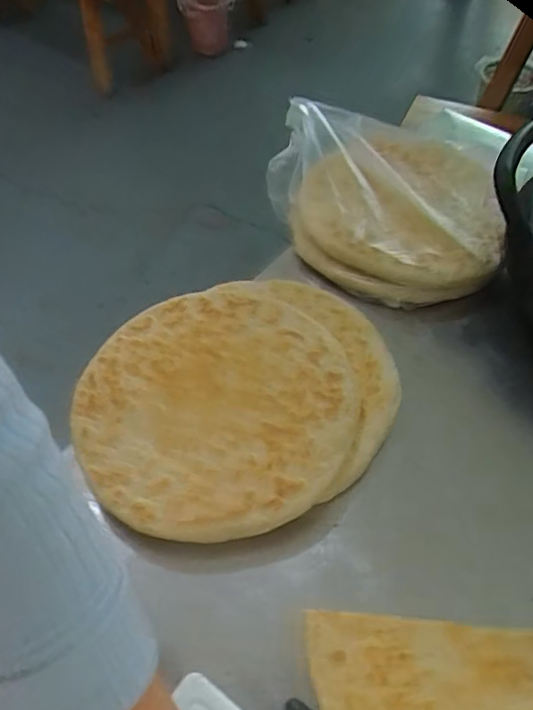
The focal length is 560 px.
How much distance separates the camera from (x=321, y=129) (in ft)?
2.16

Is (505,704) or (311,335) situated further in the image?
(311,335)

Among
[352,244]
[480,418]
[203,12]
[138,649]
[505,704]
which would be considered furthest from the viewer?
[203,12]

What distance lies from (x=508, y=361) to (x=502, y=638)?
0.25 m

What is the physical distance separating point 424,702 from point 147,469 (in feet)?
0.88

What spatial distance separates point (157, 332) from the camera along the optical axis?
1.827ft

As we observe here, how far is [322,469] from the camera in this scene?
47.9 centimetres

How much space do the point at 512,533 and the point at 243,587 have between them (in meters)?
0.23

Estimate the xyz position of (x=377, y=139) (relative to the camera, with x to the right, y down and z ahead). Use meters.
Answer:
(0.131, -0.253, 0.666)

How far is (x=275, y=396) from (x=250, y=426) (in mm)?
37

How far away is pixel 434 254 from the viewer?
583mm

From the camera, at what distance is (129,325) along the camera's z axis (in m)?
0.56

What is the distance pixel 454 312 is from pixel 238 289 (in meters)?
0.23

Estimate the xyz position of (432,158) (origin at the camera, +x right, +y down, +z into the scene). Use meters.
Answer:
(0.195, -0.231, 0.664)

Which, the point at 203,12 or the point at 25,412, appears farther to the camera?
the point at 203,12

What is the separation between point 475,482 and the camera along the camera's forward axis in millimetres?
494

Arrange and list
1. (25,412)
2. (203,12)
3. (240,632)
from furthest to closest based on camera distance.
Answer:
1. (203,12)
2. (240,632)
3. (25,412)

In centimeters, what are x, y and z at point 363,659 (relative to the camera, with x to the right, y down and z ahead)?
(7.0, 22.0, 40.8)

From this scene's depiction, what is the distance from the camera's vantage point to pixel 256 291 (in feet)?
1.96

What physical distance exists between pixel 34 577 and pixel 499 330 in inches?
18.87

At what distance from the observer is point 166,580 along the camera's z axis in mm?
472

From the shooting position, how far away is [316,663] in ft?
1.34

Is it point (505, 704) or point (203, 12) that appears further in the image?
point (203, 12)
